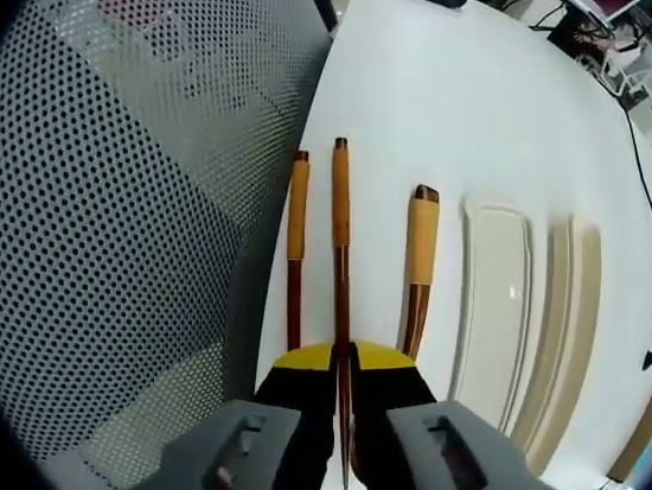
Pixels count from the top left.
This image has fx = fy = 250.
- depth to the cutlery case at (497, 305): 12.5 cm
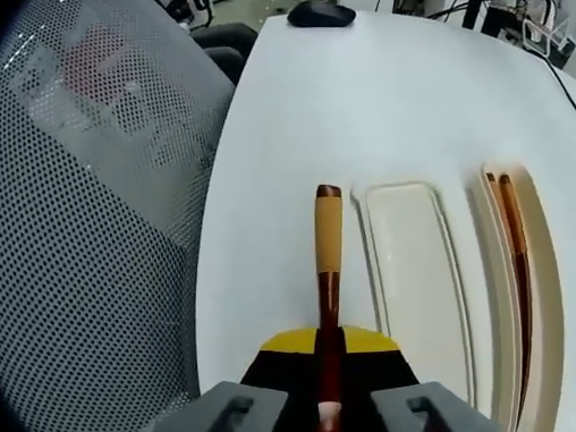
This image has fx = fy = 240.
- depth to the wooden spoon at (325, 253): 13.1 cm
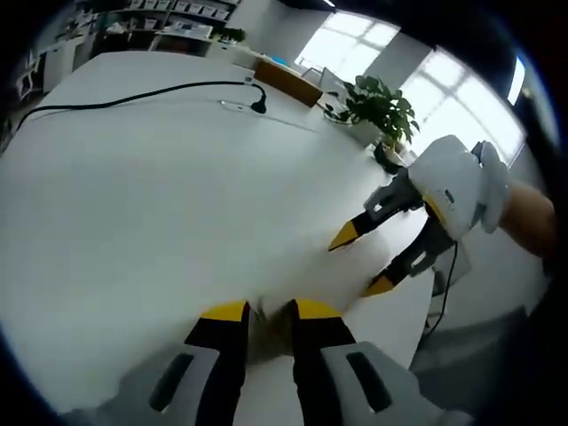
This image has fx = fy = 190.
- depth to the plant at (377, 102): 65.6 cm
